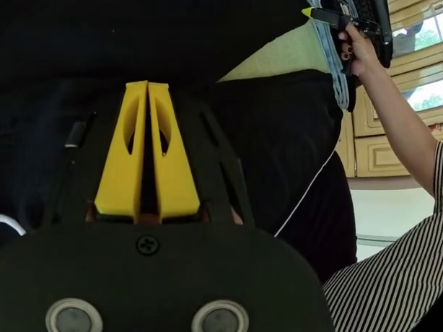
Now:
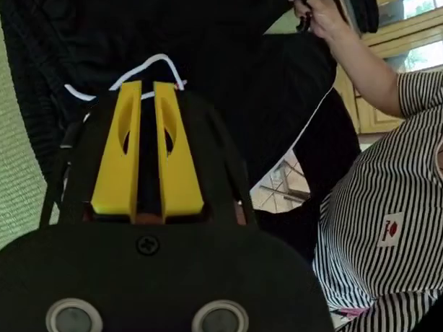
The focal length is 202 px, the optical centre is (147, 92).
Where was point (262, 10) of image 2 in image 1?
[225, 31]
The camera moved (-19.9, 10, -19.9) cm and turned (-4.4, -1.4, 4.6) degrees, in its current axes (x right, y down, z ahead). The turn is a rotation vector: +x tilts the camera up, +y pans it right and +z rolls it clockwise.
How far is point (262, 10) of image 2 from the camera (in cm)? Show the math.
Same point in image 1: (225, 31)
Lens distortion: too large to triangulate
Depth by eye ≈ 47.5 cm
